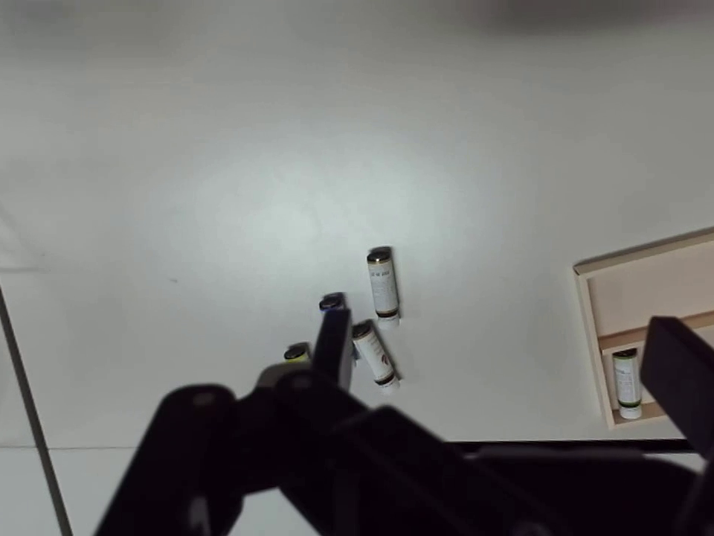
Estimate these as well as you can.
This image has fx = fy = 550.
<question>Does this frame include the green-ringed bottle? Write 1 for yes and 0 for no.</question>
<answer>1</answer>
